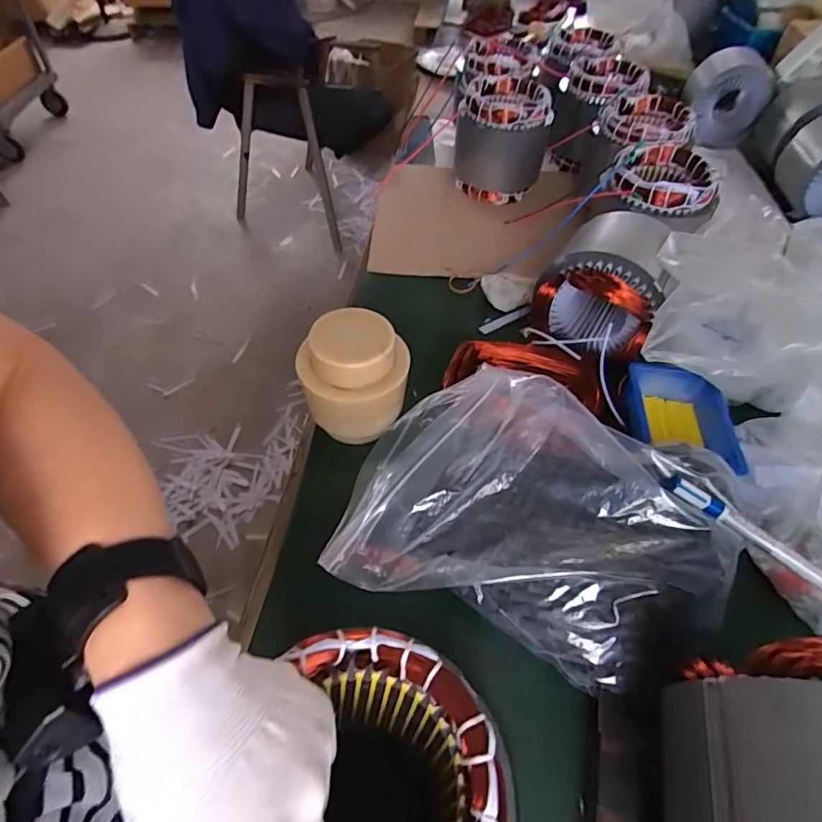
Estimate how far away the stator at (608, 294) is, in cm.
62.4
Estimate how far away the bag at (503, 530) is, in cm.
43.6
